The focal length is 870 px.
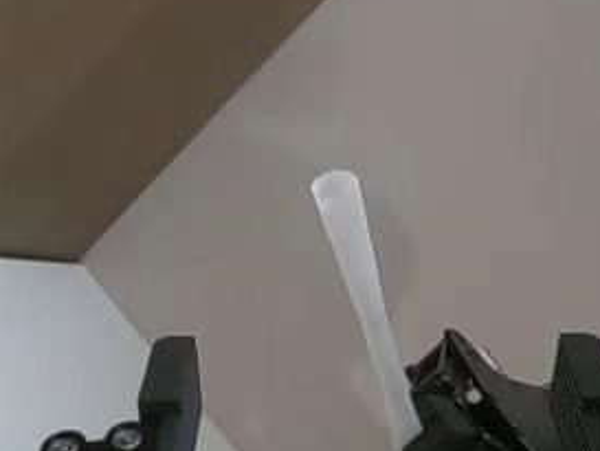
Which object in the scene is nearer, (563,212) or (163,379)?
(163,379)

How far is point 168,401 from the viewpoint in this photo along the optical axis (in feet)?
0.554

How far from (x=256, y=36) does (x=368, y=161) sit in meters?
0.157

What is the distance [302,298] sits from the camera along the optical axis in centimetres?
84.5

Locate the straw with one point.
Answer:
(361, 291)

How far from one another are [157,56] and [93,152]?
11.0 centimetres

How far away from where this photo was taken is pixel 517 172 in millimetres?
770

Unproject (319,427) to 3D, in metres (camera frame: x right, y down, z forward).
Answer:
(0.020, 0.194, 0.842)

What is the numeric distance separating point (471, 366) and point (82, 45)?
411 mm

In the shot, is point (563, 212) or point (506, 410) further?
point (563, 212)

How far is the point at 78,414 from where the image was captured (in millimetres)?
682

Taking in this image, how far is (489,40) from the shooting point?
783mm

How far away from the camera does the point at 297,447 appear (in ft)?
2.780

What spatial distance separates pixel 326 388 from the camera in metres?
0.840

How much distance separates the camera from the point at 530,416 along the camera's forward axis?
0.322m

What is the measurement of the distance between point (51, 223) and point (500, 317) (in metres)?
0.415

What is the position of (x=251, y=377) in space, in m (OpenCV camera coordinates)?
(-0.046, 0.148, 0.862)

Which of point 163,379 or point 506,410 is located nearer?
point 163,379
